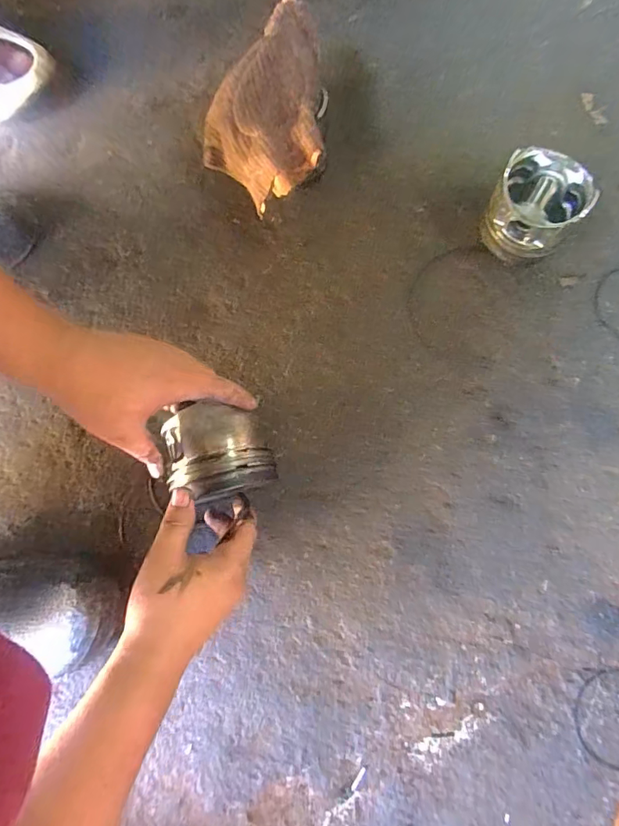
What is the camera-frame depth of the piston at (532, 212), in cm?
50.2
